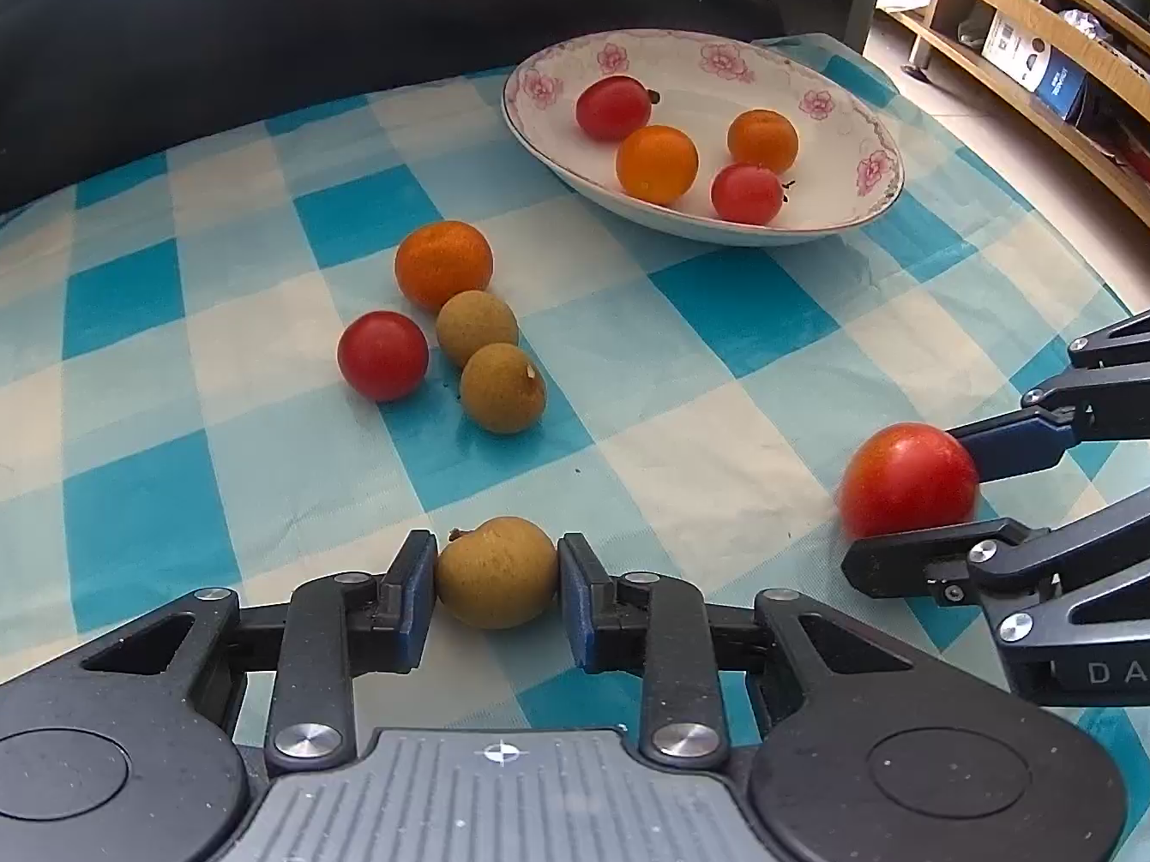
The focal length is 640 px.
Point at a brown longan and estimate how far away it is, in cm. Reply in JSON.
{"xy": [497, 572], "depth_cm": 13.6}
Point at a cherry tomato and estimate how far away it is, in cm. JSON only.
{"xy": [383, 354], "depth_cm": 18.1}
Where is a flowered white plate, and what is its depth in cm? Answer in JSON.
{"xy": [673, 228], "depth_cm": 21.1}
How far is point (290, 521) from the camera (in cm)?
17.0
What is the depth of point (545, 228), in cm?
24.6
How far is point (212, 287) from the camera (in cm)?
22.6
